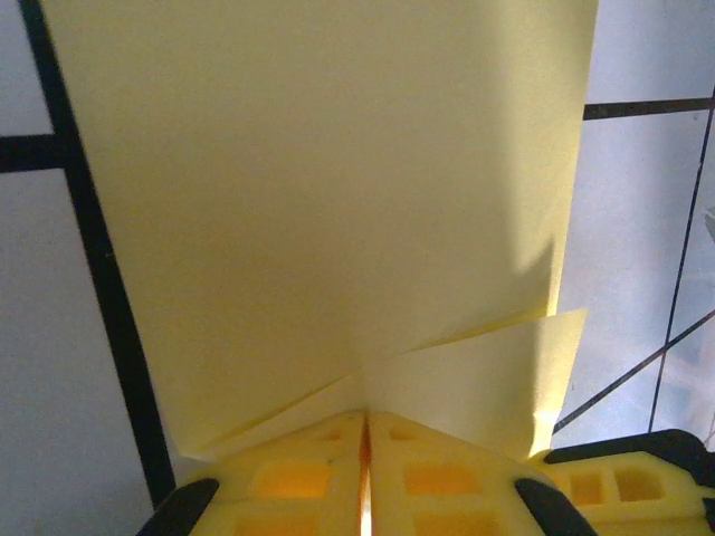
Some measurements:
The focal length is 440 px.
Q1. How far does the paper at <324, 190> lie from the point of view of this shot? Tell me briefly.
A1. Roughly 7.5 centimeters.

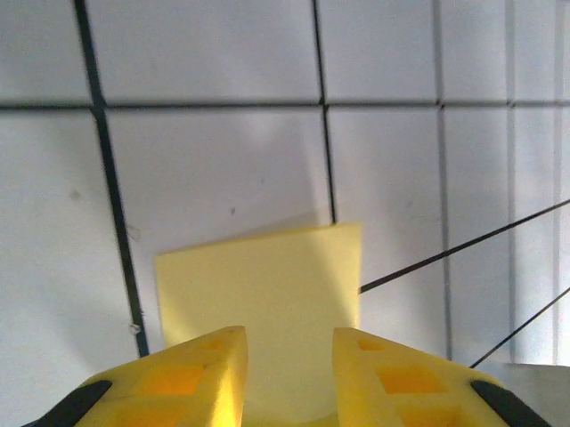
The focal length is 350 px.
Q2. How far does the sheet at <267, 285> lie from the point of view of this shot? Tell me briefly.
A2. Roughly 16.0 centimeters.

